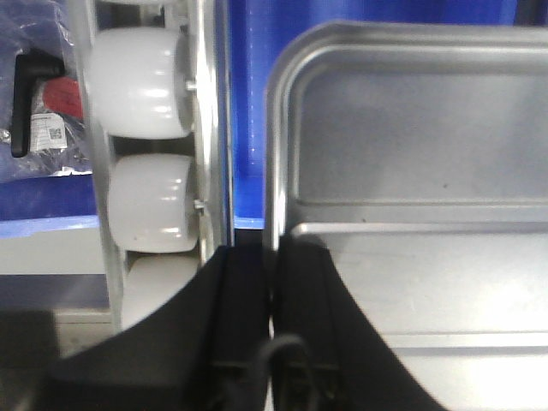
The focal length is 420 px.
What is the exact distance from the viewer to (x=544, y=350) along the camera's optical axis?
0.480 feet

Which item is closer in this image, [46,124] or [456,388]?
[456,388]

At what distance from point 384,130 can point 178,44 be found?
0.06 metres

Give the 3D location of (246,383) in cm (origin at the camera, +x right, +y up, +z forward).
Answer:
(-0.3, -3.2, 7.0)

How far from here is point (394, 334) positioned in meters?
0.14

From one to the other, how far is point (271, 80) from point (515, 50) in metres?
0.06

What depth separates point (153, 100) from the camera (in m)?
0.12

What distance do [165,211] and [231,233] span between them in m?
0.04

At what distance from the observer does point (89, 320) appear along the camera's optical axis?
185 millimetres

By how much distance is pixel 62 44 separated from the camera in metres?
0.61

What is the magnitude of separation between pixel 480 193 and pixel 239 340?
85 millimetres

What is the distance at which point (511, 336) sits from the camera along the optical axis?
143 mm

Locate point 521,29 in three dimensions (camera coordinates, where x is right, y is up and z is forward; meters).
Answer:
(0.062, 0.039, 0.103)

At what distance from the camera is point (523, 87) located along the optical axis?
110 mm

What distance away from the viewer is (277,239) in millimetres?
113

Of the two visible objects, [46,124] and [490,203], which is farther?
[46,124]

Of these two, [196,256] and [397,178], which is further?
[196,256]
